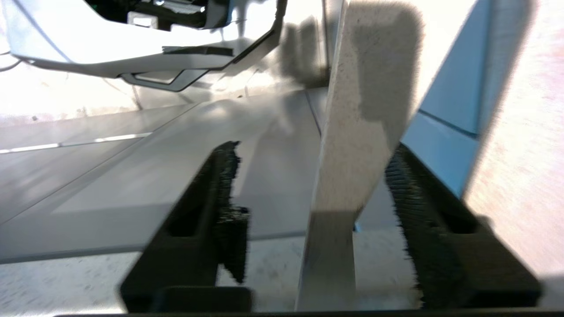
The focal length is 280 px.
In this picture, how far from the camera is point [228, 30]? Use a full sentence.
The distance from the camera to point [228, 30] is 61.5 cm.
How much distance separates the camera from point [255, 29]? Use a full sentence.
The camera is separated from point [255, 29] by 60.4 cm.
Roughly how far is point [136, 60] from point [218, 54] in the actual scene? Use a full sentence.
A string stretched from point [136, 60] to point [218, 54] would measure 18.1 cm.
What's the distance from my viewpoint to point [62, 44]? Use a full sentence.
Judging by eye, point [62, 44] is 58.7 cm from the camera.
